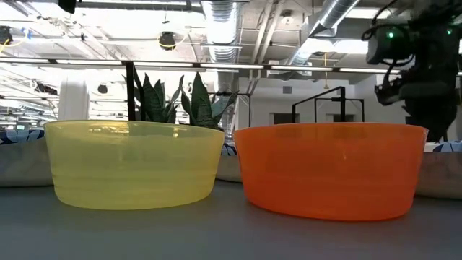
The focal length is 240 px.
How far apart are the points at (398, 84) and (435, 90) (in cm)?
8.7
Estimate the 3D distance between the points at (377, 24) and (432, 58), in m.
0.103
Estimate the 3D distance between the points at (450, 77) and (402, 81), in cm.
6.2
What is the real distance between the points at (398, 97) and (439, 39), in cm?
12.9
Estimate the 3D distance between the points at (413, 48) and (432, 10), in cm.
6.0
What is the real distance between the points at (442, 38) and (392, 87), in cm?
10.0
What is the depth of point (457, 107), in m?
0.416
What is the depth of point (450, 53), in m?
0.374
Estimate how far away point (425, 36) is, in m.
0.395
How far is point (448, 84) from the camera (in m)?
0.320
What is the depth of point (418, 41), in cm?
38.4
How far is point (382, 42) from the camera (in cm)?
39.5
